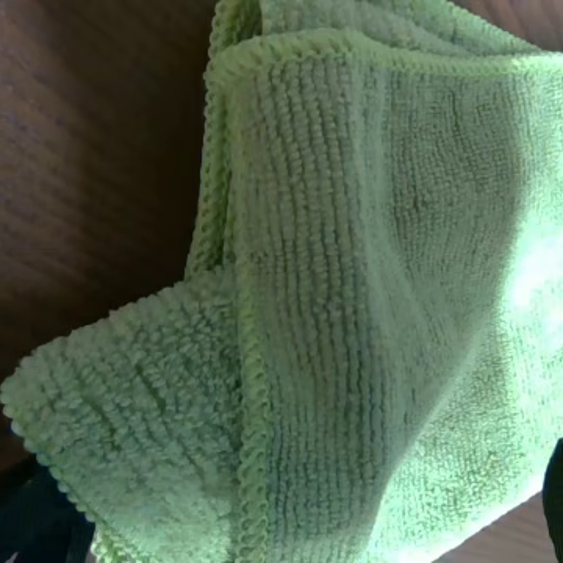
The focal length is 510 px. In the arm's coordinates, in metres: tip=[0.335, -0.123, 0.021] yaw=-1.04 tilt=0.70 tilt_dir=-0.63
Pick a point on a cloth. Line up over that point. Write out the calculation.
Cloth: pixel (310, 412)
Going straight down, the gripper lands at: (314, 462)
Gap right in the picture ≈ -0.002 m
Gap up in the picture ≈ 0.012 m
Picture right, in the arm's axes = (cos(yaw), sin(yaw)) = (cos(-1.04), sin(-1.04)) = (0.506, -0.862)
Picture up, in the arm's axes = (-sin(yaw), cos(yaw)) = (0.862, 0.506)
Move = gap right · picture right + gap up · picture up = -0.002 · (0.506, -0.862) + 0.012 · (0.862, 0.506) = (0.009, 0.008) m
Goal = tip + move = (0.335, -0.123) + (0.009, 0.008) = (0.344, -0.115) m
Length of the move = √(0.009² + 0.008²) = 0.012 m
Lined up already (within 0.02 m)? 0.012 < 0.02, so yes
